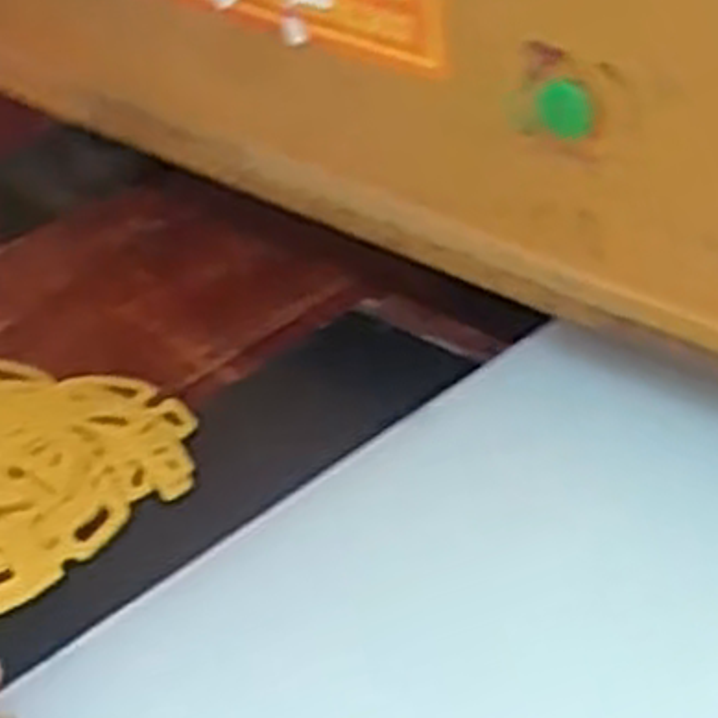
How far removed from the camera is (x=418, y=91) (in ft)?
3.229

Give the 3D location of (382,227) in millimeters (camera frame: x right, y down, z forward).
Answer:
(18, -101, 1043)

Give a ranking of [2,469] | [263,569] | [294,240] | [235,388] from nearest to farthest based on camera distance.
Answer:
[263,569]
[2,469]
[235,388]
[294,240]

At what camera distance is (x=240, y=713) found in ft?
2.797

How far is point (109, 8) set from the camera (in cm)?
126.1

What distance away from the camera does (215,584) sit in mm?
848

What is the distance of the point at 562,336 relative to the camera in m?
0.953

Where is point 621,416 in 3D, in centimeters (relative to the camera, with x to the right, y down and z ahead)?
(17.2, 3.8, 88.4)

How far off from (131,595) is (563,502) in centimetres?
27.2

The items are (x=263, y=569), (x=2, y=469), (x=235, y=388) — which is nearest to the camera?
(x=263, y=569)

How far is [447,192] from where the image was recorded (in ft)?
3.341

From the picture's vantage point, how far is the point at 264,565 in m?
0.866

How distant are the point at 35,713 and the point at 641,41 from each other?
51.2 centimetres

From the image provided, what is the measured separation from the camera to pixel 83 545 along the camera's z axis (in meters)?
0.904

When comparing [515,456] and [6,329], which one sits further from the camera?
[6,329]

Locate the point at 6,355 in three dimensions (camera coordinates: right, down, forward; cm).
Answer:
(-27.6, -0.6, 110.7)

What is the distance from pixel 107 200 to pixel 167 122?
112mm

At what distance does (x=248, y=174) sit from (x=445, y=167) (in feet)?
0.638

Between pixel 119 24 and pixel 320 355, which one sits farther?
pixel 119 24

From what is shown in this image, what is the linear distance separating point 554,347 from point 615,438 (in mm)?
91

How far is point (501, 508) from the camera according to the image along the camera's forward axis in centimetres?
89.6

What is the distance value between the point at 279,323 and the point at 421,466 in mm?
252

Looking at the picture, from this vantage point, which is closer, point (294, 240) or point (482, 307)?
point (482, 307)
